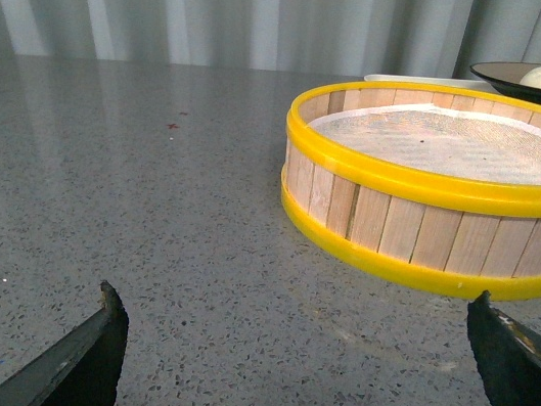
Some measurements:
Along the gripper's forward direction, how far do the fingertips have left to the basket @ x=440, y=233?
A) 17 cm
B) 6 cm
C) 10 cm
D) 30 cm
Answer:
C)
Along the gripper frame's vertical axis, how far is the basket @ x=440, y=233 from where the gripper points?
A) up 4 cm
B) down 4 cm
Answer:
B)
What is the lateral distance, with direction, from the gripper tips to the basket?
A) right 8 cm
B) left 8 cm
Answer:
A)
